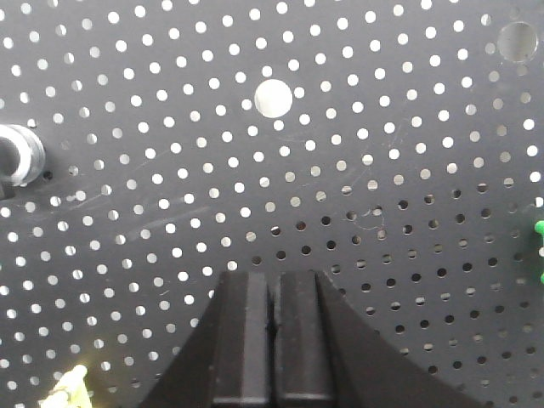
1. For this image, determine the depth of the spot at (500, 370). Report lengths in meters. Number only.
0.276
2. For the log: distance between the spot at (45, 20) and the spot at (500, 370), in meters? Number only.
0.356
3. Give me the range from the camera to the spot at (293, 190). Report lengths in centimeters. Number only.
26.0
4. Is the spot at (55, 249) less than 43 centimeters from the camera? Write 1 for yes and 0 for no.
1
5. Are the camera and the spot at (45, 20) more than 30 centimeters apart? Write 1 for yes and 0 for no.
0
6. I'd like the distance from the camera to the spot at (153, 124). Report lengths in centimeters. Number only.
25.5
